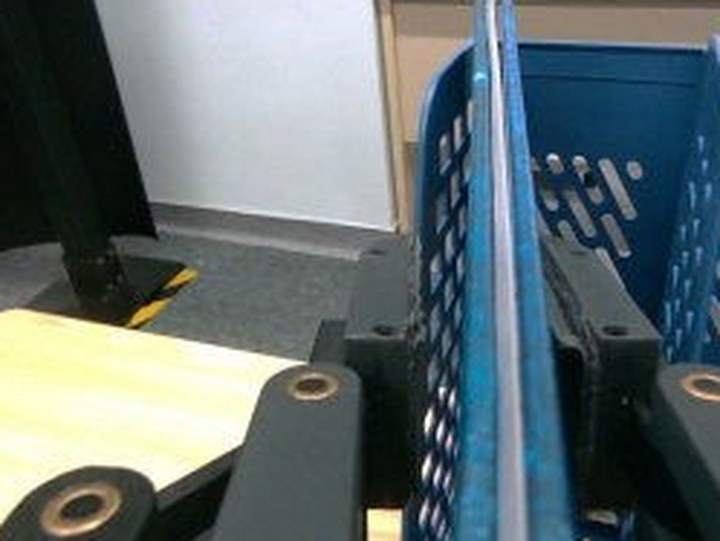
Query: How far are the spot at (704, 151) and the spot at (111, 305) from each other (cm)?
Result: 163.0
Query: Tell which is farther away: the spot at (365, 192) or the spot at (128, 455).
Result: spot at (365, 192)
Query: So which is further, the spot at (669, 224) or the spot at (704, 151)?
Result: spot at (669, 224)
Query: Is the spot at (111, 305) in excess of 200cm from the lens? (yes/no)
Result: no
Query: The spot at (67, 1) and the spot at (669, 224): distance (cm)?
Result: 139.7
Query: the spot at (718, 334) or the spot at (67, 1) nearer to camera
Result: spot at (718, 334)
